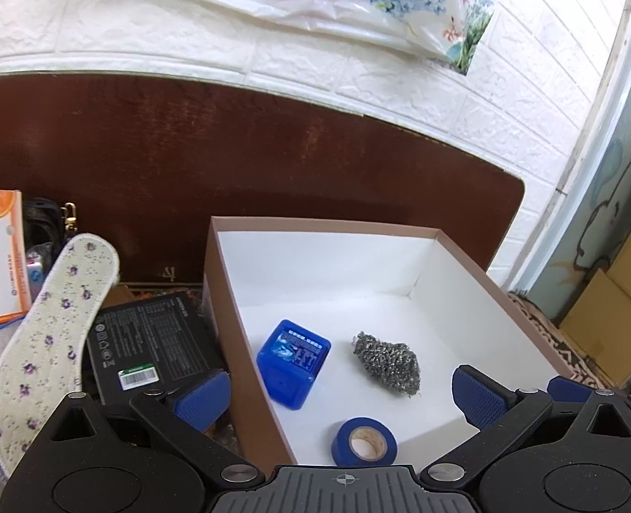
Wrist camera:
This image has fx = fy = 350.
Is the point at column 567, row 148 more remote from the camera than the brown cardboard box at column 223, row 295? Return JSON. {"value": true}
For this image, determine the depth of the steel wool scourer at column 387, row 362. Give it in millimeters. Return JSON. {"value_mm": 351}
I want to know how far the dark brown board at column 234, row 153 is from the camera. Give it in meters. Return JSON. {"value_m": 0.339}
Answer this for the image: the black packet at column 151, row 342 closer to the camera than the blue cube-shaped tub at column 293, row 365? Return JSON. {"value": true}
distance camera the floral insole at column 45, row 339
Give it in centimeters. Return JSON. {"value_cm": 20.8}
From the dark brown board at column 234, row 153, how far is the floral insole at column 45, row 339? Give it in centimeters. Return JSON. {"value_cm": 24.4}
